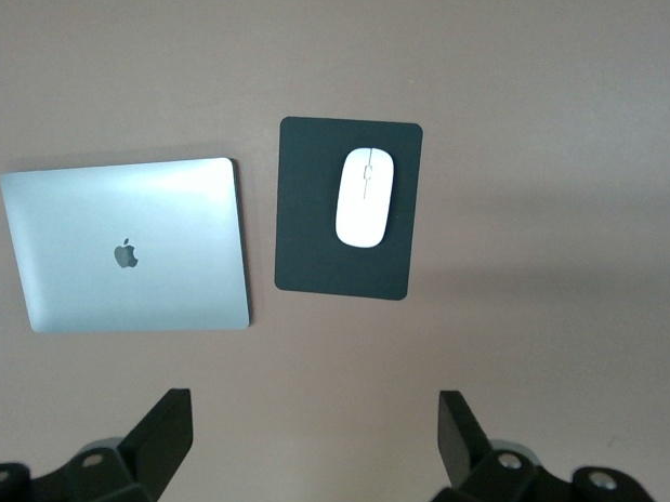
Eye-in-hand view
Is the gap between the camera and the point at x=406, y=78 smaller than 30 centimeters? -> no
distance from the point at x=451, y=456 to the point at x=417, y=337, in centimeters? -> 39.5
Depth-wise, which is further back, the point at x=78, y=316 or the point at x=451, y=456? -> point at x=78, y=316
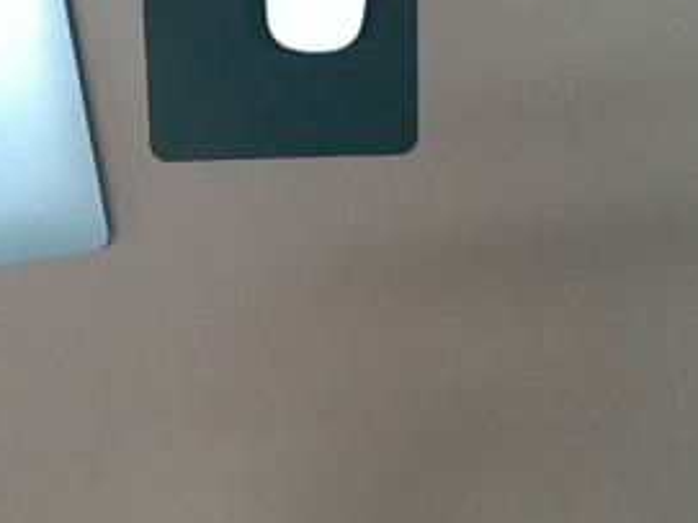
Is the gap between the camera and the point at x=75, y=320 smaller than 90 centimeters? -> yes
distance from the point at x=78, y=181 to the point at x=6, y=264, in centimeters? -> 7.3
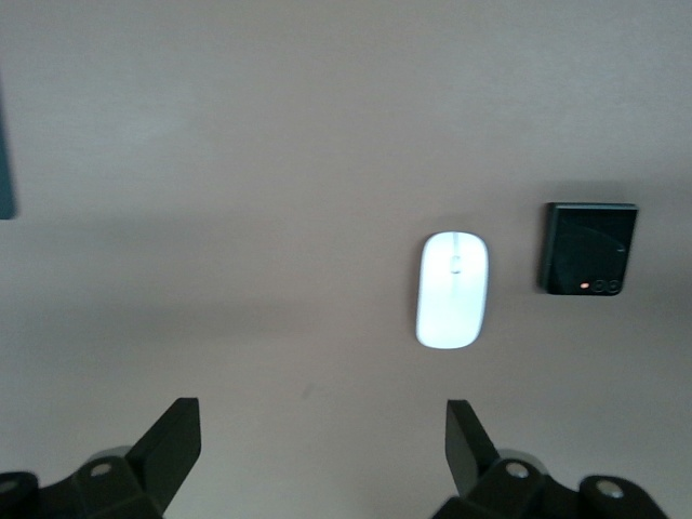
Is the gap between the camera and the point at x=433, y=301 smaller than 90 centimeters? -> yes
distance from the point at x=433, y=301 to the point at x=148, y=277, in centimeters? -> 26.8
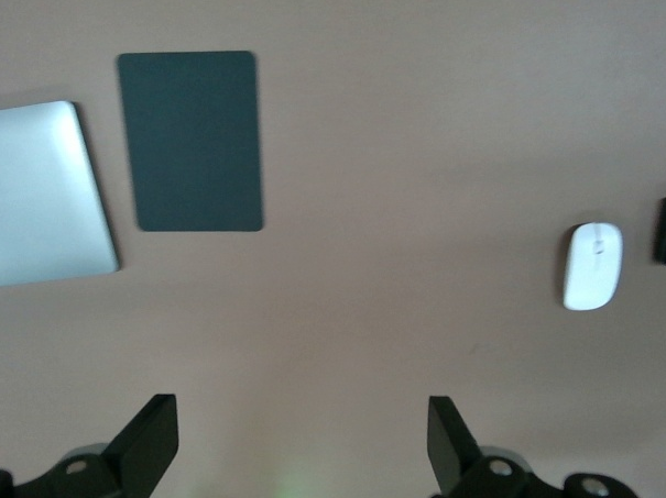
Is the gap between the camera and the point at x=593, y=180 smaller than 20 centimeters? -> no
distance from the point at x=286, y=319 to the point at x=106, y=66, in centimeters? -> 37.3
